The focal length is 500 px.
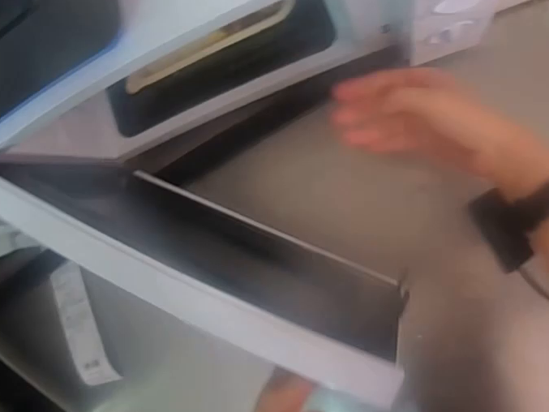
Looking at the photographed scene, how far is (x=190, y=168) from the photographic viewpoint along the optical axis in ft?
1.896

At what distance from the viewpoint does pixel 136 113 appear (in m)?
0.537

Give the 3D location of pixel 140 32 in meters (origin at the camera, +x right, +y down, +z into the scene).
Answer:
(-0.089, -0.113, 0.305)

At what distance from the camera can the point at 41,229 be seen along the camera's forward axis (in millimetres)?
329

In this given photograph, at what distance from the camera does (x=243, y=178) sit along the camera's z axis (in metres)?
0.580

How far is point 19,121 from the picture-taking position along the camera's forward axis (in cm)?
32.6

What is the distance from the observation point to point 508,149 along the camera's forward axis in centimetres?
34.3

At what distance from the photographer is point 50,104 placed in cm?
32.0

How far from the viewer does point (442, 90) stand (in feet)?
1.164

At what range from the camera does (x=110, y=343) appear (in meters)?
0.637
